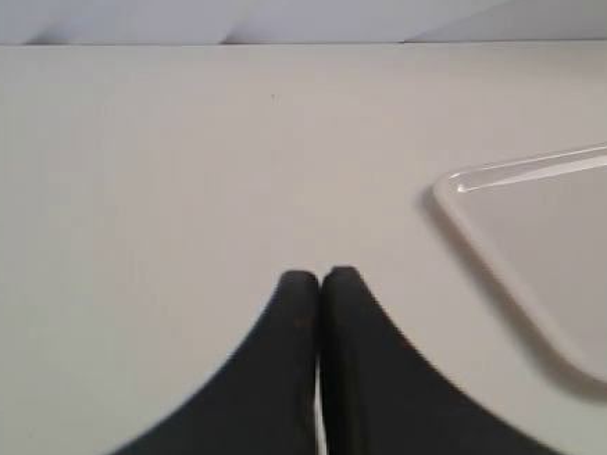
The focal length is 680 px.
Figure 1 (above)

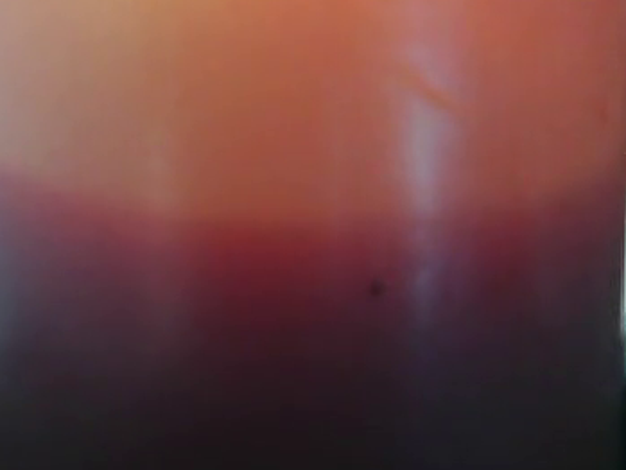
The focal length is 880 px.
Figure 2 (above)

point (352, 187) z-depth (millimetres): 72
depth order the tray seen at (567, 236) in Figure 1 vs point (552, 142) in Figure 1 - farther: point (552, 142) in Figure 1
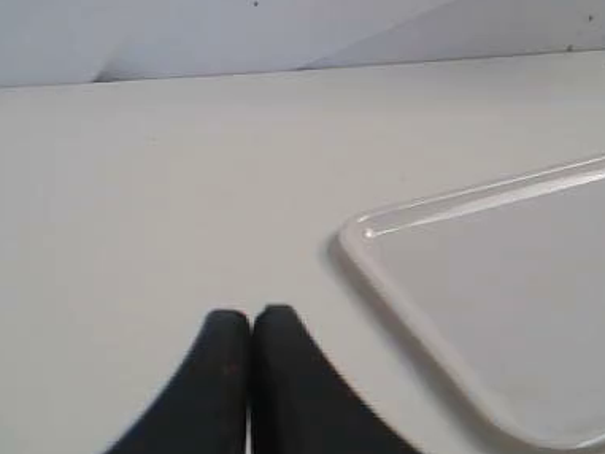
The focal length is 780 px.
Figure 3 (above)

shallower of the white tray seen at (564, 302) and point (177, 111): white tray seen at (564, 302)
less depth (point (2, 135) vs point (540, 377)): point (540, 377)
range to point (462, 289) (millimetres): 422
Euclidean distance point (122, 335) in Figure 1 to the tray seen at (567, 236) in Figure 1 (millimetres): 260
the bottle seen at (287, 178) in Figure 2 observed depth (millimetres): 71
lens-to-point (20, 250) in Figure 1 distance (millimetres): 420
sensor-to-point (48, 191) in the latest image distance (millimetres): 511
